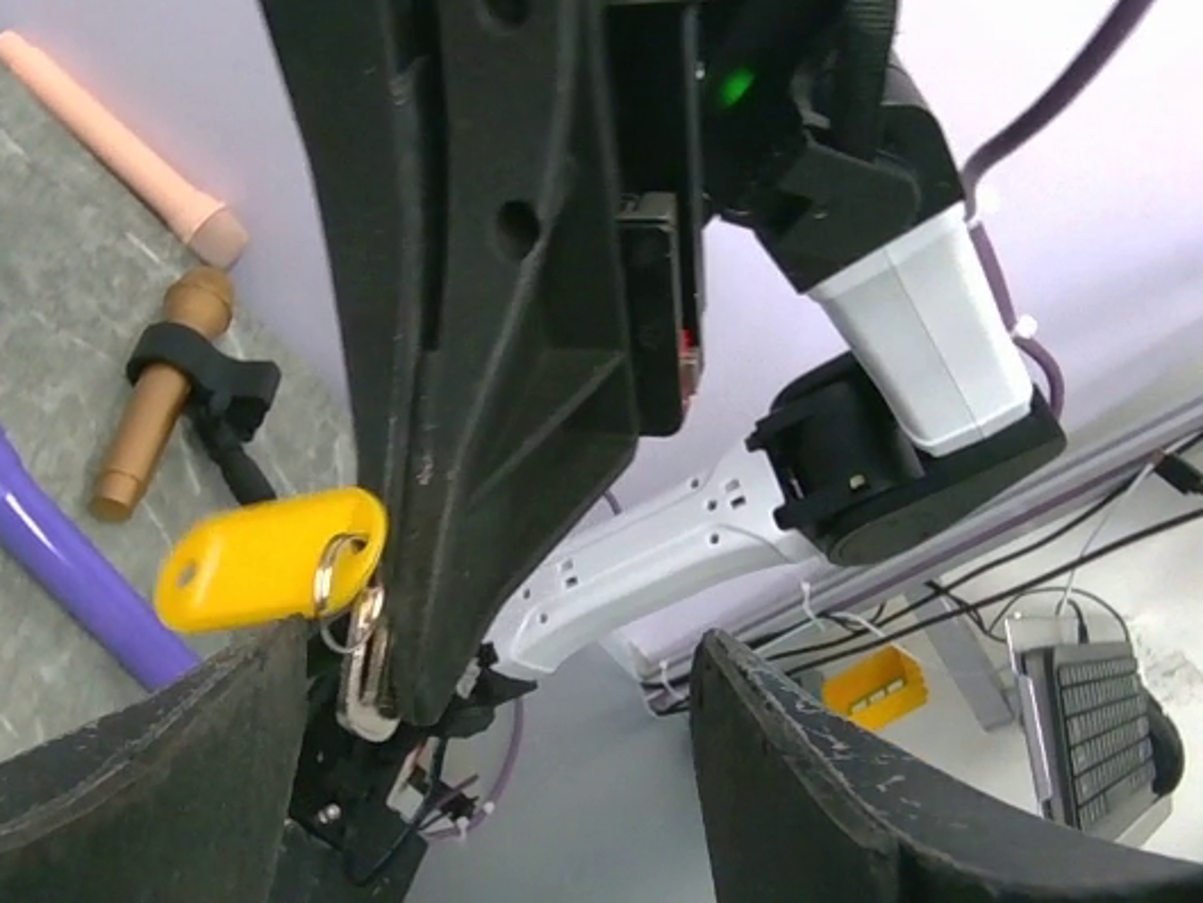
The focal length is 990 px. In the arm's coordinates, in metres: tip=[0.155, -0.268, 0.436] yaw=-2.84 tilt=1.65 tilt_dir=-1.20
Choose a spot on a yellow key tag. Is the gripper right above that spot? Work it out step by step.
Yellow key tag: pixel (274, 560)
Going straight down, the gripper lands at: (417, 694)
Gap right in the picture ~ -0.028 m
Gap up in the picture ~ 0.015 m
Picture right, in the arm's axes = (cos(yaw), sin(yaw)) = (cos(-2.84), sin(-2.84)) = (-0.955, -0.297)
Picture up, in the arm's axes = (-sin(yaw), cos(yaw)) = (0.297, -0.955)
Move = gap right * picture right + gap up * picture up = -0.028 * (-0.955, -0.297) + 0.015 * (0.297, -0.955) = (0.031, -0.006) m
Target = tip + move = (0.155, -0.268) + (0.031, -0.006) = (0.186, -0.274) m
Length of the move = sqrt(0.031**2 + (-0.006)**2) = 0.032 m
Lined up (within 0.02 m)? 0.032 >= 0.02, so no
